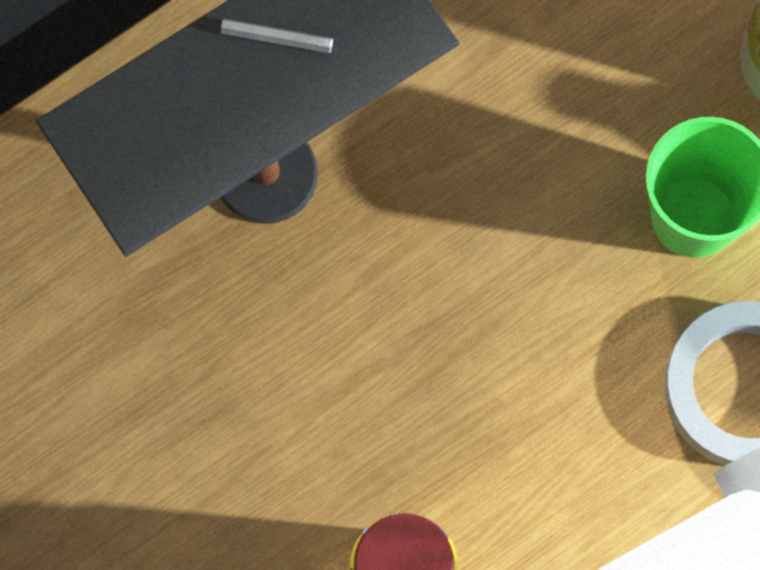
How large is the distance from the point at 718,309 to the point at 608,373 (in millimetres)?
85

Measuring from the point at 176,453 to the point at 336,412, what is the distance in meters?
0.11

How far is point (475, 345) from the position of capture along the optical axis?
5.502 feet

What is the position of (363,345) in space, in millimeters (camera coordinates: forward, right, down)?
(1678, -11, 40)

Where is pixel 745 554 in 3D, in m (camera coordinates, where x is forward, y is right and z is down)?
(1.135, 0.165, 0.122)

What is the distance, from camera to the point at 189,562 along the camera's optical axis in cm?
164.5

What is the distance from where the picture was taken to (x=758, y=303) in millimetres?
1657

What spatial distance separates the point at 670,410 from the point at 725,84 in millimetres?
233

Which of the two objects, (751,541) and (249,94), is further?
(249,94)

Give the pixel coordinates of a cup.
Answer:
(704,185)

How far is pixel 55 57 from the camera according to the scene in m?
1.84

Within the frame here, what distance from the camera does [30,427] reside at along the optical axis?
166.7 centimetres

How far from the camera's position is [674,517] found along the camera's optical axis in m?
1.65

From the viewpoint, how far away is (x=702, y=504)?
5.414 ft

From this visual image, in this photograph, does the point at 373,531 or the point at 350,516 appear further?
the point at 350,516

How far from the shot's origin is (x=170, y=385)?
1673 millimetres

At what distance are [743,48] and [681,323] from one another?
194 millimetres

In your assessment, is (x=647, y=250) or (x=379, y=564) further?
(x=647, y=250)
